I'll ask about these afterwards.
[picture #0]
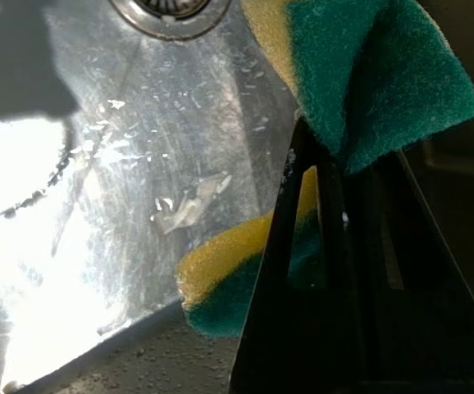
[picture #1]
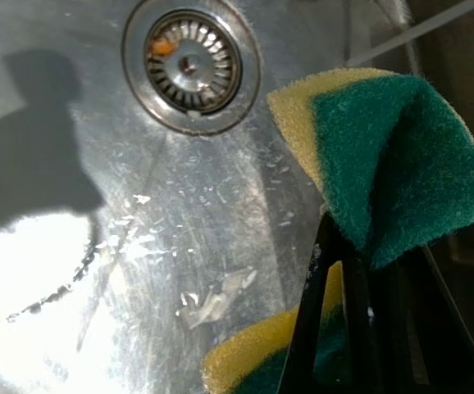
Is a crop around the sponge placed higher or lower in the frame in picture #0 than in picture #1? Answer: higher
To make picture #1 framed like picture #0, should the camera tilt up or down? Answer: down
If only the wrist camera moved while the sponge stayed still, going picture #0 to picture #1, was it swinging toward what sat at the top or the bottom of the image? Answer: the top
